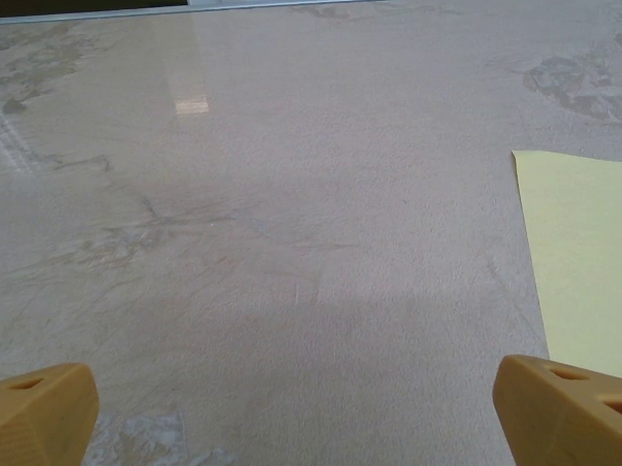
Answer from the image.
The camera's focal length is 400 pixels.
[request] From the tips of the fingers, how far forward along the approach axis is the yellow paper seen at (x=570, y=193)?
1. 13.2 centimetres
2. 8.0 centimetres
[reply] 1.
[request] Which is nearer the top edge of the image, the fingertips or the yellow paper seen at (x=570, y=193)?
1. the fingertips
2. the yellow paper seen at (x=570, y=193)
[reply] 2.
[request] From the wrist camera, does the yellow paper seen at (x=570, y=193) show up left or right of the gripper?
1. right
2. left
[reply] 1.
